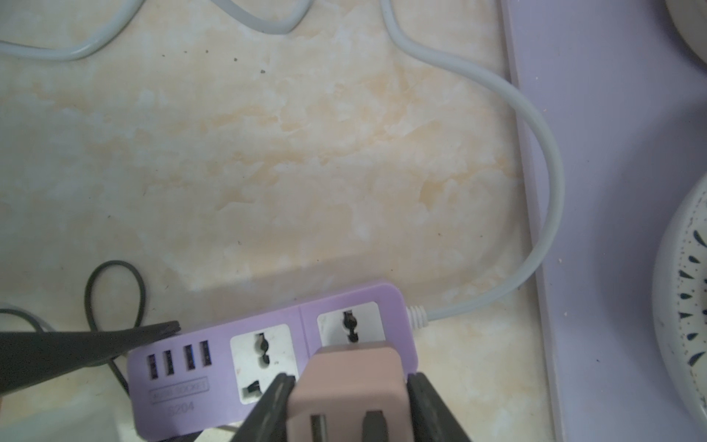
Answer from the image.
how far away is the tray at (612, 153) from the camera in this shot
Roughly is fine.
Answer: 16 centimeters.
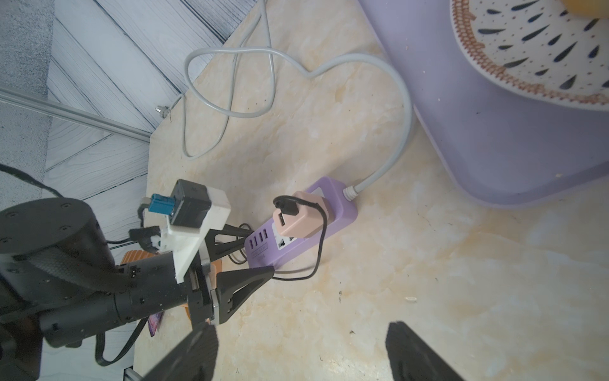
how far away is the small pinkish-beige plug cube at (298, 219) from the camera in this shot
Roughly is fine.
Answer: 19 centimeters.
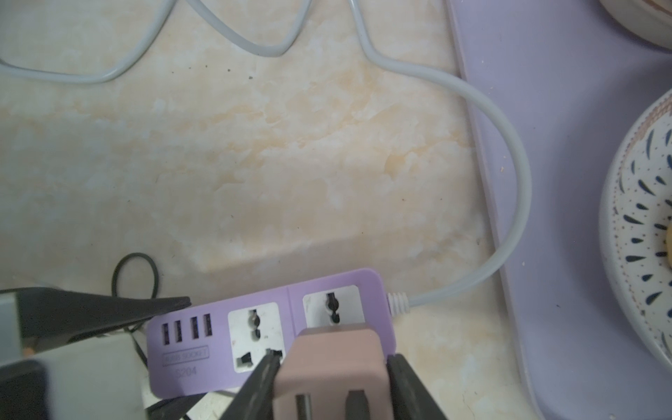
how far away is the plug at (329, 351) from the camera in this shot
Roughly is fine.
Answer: 9 centimeters.
